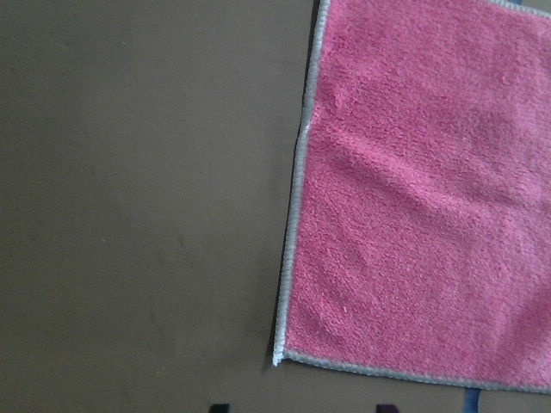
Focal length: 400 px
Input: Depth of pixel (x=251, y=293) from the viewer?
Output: 0.22 metres.
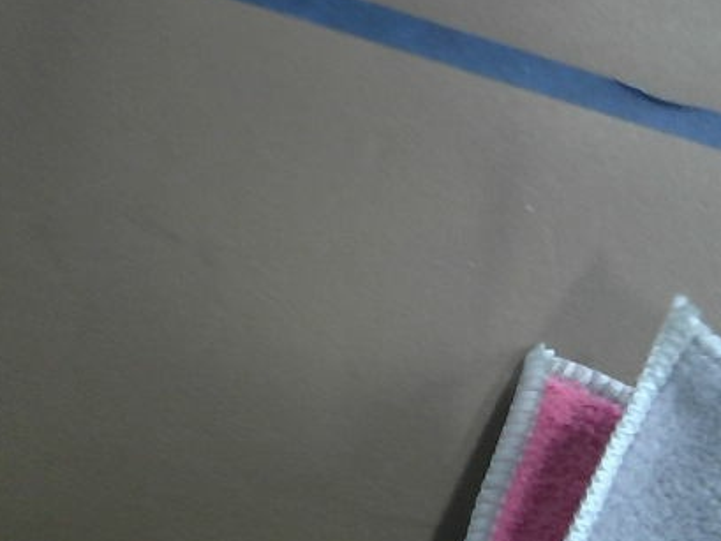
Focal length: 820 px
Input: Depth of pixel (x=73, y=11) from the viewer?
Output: 0.19 metres.
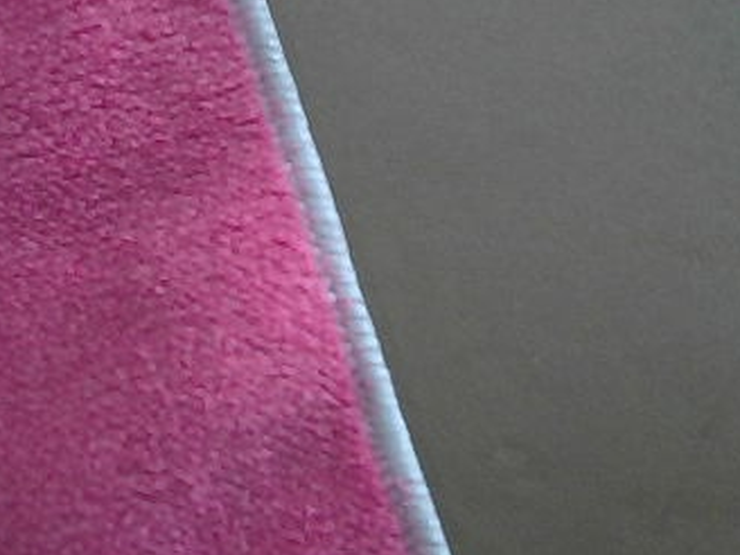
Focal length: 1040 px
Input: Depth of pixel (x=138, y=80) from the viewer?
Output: 0.18 metres.
